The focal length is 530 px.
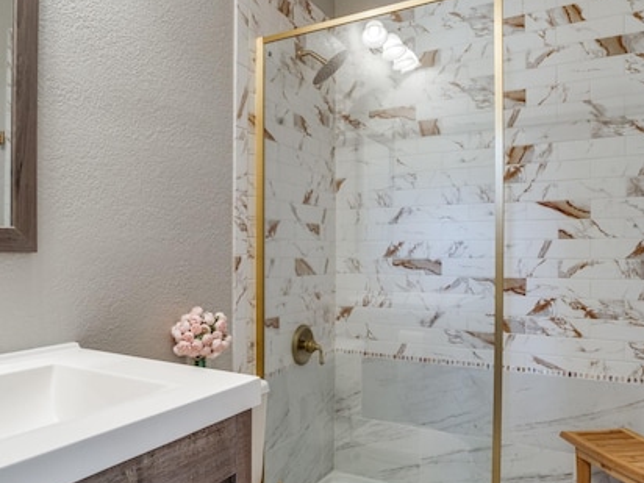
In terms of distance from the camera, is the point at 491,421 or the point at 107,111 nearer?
the point at 107,111

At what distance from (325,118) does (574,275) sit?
127 centimetres

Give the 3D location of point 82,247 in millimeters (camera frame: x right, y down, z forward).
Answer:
(-623, 16, 1312)

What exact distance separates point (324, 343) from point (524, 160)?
1217 mm

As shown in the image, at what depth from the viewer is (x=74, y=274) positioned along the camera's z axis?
4.23 feet

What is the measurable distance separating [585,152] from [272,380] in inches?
64.9

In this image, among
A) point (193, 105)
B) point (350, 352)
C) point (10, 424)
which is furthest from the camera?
point (350, 352)

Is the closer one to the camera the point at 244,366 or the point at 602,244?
the point at 244,366

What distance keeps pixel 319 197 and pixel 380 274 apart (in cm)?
41

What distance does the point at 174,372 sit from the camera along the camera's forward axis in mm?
1021

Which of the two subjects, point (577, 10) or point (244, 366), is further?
point (577, 10)

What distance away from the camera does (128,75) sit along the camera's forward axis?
148 centimetres

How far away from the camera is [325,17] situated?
108 inches

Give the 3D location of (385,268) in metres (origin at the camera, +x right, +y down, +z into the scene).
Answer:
(0.25, 0.11, 2.17)

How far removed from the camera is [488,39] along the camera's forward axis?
1.80m

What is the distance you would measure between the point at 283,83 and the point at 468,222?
35.8 inches

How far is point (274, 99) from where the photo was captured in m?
2.15

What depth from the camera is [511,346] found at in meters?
2.49

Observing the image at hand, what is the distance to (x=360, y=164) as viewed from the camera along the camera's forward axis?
2.23 meters

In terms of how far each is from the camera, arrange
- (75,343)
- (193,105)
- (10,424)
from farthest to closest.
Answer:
(193,105) → (75,343) → (10,424)

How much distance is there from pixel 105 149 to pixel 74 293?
399mm

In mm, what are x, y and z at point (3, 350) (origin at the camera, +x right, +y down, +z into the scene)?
(-721, 248, 1118)

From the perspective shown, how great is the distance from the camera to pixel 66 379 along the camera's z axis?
1.07 meters
